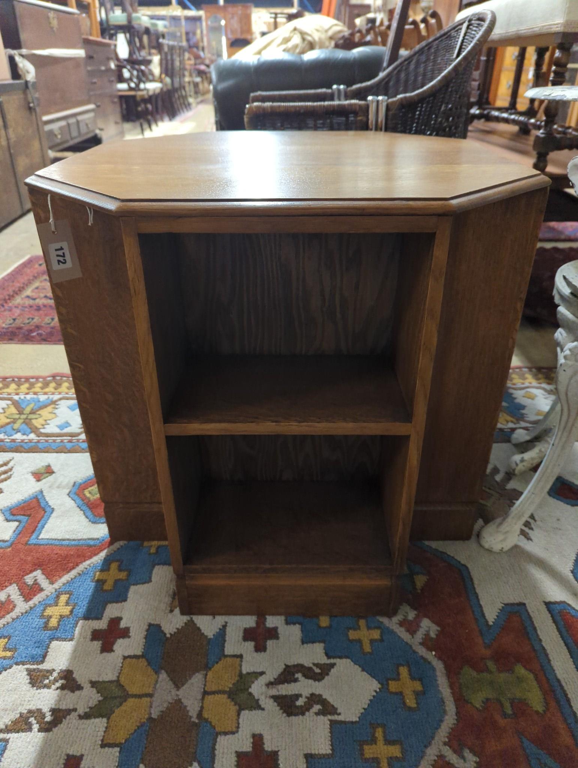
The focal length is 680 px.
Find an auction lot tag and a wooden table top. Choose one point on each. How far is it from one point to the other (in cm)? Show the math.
Auction lot tag: at (59, 251), depth ≈ 79.5 cm
Wooden table top: at (288, 173), depth ≈ 75.5 cm
Gap across the image ≈ 28.0 cm
Depth gap = 79.5 - 75.5 = 4.0 cm
Distance = sqrt(gap across the image^2 + depth gap^2) = sqrt(28.0^2 + 4.0^2) = 28.3 cm
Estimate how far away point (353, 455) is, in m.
1.036
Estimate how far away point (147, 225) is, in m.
0.654
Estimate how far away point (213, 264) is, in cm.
90.6
